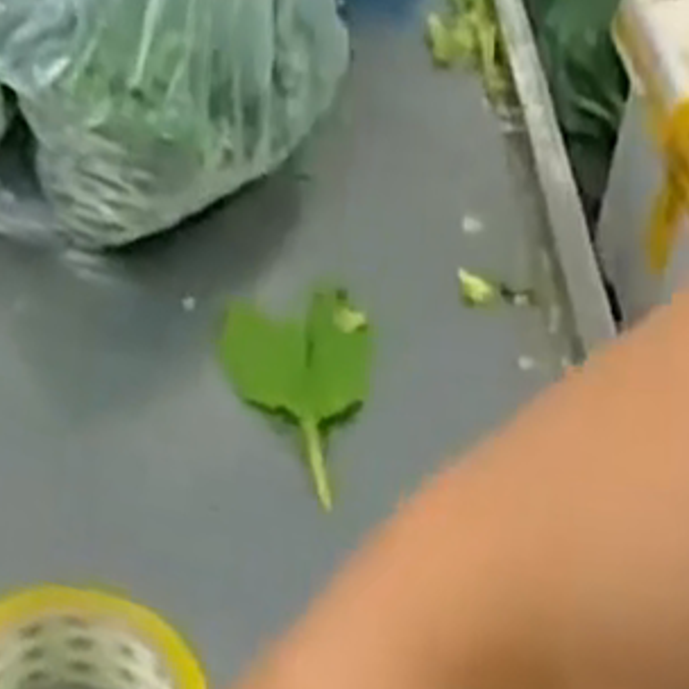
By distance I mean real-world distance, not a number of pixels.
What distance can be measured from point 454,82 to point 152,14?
281mm

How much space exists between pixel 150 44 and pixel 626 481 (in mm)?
470

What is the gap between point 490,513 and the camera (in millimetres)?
354

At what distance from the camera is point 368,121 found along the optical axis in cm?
92.4

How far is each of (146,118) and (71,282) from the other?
0.405 feet

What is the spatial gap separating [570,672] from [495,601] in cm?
2.5

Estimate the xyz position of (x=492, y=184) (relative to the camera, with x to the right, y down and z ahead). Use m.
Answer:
(0.080, -0.086, 0.932)

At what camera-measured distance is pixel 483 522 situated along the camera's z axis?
0.35 metres

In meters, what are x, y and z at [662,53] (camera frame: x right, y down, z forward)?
(0.245, -0.225, 1.337)

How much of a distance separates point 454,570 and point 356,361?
42.3 centimetres

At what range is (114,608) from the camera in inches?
24.75

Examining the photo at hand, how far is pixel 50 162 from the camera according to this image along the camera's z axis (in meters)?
0.79

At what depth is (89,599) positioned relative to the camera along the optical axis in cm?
62.8

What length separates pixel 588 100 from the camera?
1671 mm

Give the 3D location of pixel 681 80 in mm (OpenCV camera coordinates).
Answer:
(253, -199, 1309)

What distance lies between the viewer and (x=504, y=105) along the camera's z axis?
958 mm

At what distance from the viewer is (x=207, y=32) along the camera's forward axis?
0.77 metres
